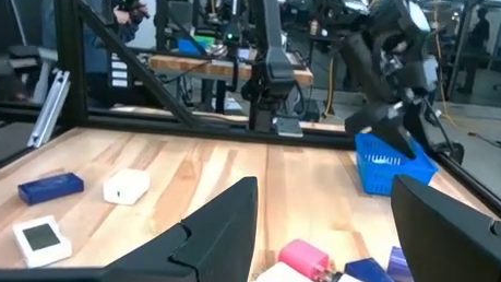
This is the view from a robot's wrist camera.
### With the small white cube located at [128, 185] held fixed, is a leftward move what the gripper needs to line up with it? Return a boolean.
True

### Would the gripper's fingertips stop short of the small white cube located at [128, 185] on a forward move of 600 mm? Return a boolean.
False

